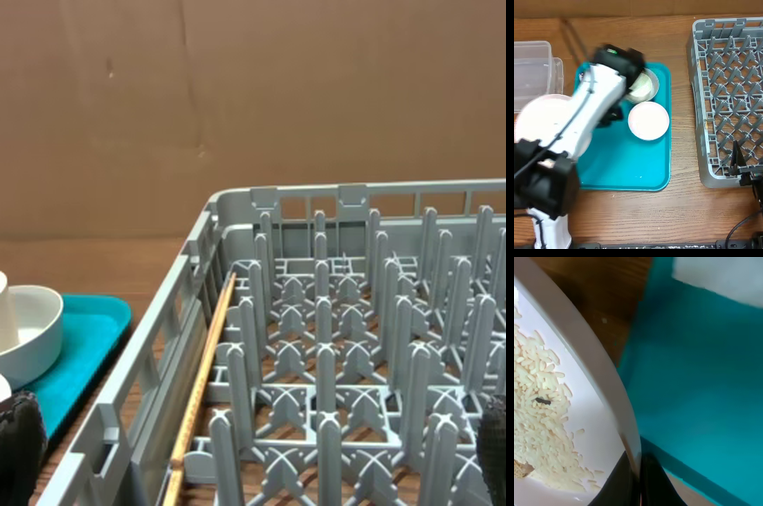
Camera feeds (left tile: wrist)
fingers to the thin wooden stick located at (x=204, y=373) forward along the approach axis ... 19.8 cm
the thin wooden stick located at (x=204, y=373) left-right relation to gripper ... Left
